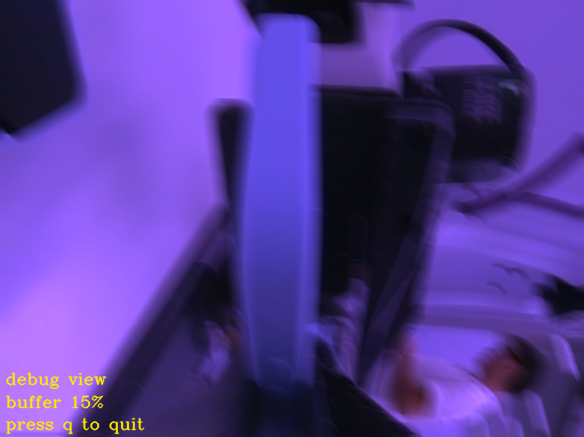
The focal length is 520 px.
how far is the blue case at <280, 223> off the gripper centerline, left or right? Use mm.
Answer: 2 millimetres right.
